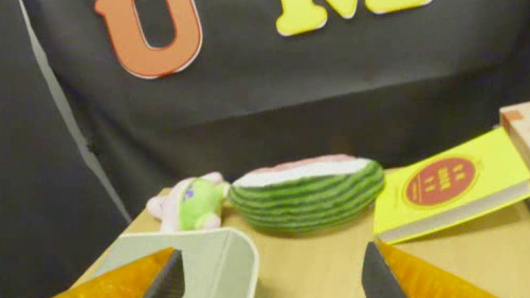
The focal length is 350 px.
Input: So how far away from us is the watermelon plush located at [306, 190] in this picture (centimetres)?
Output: That's 57.7cm.
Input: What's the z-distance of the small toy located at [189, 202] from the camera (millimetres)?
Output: It's roughly 667mm from the lens.
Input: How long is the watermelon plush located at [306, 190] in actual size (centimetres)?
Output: Best guess, 28.6cm.
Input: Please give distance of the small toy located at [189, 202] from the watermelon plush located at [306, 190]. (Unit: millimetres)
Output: Around 246mm.
